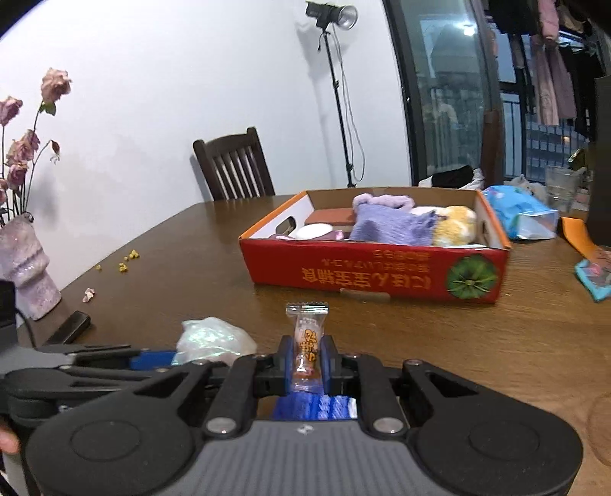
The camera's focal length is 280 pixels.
ok so the spot at pixel x=409, y=260 and the spot at pixel x=141, y=281, which one is further away from the camera in this shot
Answer in a sentence.
Of the spot at pixel x=409, y=260 and the spot at pixel x=141, y=281, the more remote from the camera is the spot at pixel x=141, y=281.
I want to know how far the spot at pixel x=180, y=247 is from the spot at pixel x=409, y=339. No need to be exact. Answer in a sentence.
The 3D distance between the spot at pixel x=180, y=247 and the spot at pixel x=409, y=339 comes to 53 centimetres.
How far is the spot at pixel x=180, y=247 from me, looking through this camera? No need to be exact. Answer in a sentence.
From where the picture was taken, the spot at pixel x=180, y=247 is about 60 centimetres away.
How far do you reckon the spot at pixel x=409, y=260 is from the spot at pixel x=141, y=281? No need to be exact. Reply in plain English.
Straight-line distance, the spot at pixel x=409, y=260 to the spot at pixel x=141, y=281: 47 centimetres.
